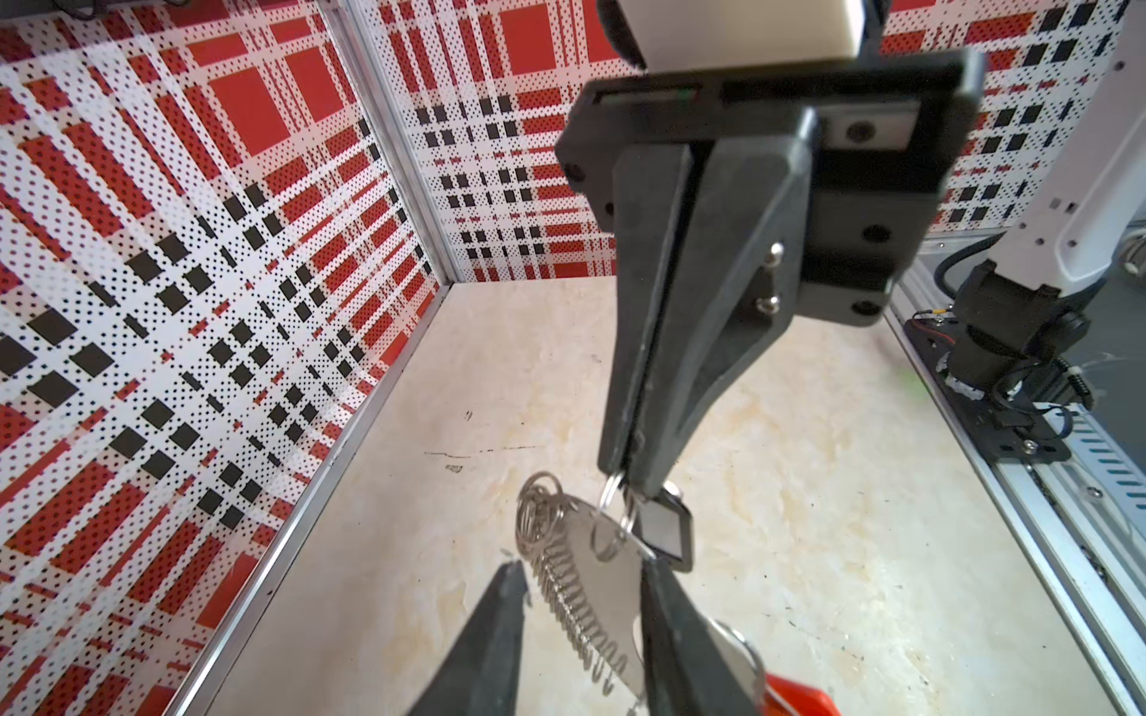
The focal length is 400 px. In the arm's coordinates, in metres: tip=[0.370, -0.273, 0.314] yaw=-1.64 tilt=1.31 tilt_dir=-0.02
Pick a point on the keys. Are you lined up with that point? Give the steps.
Keys: pixel (666, 533)
Where the gripper would land if it went straight down: (594, 620)
Error right in the image ≈ 0.022 m
Error up in the image ≈ 0.018 m
Image right, in the arm's axes = (cos(yaw), sin(yaw)) = (cos(-1.64), sin(-1.64)) = (-0.069, -0.998)
Image up, in the arm's axes = (-sin(yaw), cos(yaw)) = (0.998, -0.069)
Move = error right × image right + error up × image up = 0.022 × (-0.069, -0.998) + 0.018 × (0.998, -0.069) = (0.016, -0.023) m
New position = tip + move = (0.370, -0.273) + (0.016, -0.023) = (0.386, -0.296) m
Length of the move = √(0.016² + (-0.023)²) = 0.028 m
Lined up (within 0.02 m)? 0.028 ≥ 0.02, so no
